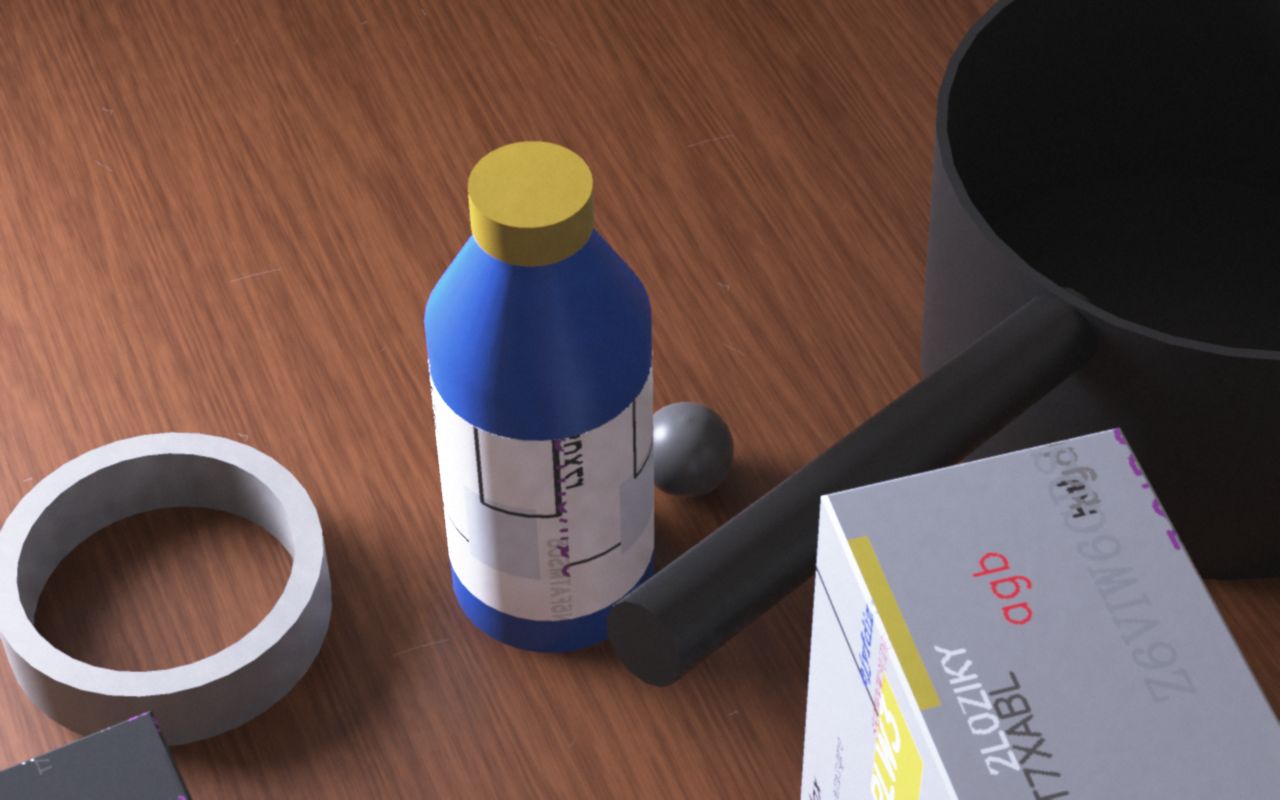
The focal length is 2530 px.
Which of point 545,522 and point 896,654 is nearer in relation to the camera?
point 896,654

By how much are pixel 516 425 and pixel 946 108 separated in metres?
0.165

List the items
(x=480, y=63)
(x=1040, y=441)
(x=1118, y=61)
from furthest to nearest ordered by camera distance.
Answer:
(x=480, y=63) → (x=1118, y=61) → (x=1040, y=441)

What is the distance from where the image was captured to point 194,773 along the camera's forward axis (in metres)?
0.677

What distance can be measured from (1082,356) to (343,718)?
0.724 feet

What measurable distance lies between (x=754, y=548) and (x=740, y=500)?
0.163m

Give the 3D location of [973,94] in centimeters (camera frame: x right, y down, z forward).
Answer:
(9.8, -9.0, 74.6)

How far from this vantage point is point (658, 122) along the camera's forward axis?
2.774ft

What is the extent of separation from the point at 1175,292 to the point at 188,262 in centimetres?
31.0

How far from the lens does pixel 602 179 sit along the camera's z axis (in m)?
0.828

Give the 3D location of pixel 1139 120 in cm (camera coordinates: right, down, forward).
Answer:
(15.8, -8.9, 80.3)

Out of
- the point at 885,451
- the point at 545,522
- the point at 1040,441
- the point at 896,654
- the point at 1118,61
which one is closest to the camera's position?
the point at 896,654

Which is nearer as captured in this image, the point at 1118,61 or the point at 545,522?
the point at 545,522

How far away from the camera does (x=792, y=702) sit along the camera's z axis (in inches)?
27.17

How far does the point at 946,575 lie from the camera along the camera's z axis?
0.445 m

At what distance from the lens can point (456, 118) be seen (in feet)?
2.782

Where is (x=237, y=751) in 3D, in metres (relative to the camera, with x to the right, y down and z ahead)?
(-0.108, 0.095, 0.682)

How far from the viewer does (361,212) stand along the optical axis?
819 mm

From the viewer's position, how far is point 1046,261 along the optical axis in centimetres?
79.5

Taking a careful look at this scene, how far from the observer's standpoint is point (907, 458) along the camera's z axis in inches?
23.93

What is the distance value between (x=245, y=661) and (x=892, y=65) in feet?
1.072

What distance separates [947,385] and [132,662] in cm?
24.2

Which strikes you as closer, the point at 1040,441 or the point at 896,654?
the point at 896,654
